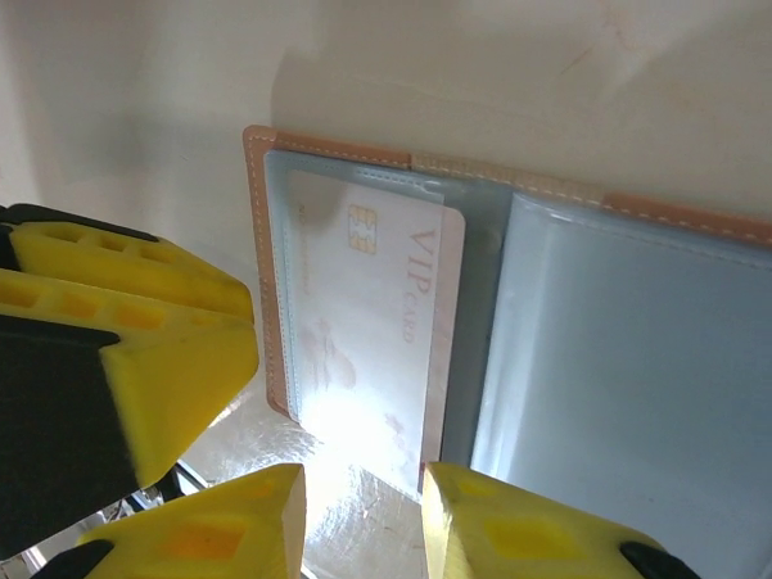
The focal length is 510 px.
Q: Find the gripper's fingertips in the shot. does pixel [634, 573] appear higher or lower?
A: Lower.
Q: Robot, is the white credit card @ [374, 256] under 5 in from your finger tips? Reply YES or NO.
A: YES.
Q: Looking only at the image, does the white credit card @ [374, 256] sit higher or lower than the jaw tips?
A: Higher.
